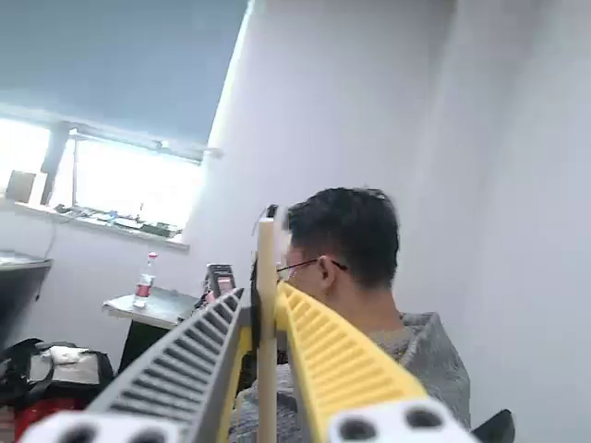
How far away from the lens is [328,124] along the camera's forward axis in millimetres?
2054

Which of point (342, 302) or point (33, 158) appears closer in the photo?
point (342, 302)

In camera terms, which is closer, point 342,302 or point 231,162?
point 342,302

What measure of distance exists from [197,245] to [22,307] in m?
0.885

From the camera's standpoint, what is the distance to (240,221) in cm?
204.4

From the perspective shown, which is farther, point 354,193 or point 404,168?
point 404,168

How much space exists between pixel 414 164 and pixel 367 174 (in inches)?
9.05

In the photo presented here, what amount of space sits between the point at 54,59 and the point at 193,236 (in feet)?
3.822

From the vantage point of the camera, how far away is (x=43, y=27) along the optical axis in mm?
2160

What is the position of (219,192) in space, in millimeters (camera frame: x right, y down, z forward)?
(-324, -119, 2057)

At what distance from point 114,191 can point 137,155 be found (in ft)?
0.700

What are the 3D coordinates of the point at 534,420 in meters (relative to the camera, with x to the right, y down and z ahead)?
(0.720, 0.590, 1.213)

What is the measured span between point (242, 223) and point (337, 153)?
0.576 meters

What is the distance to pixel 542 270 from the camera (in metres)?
1.336

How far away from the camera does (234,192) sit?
2056 mm

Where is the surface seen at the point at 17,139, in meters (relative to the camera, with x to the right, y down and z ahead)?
(-1.377, -0.394, 2.162)

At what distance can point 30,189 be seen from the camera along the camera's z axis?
2.091 meters

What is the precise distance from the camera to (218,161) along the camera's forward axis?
206.8cm

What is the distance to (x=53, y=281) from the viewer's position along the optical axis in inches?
79.92

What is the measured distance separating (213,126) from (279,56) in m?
0.475

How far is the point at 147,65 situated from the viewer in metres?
2.115
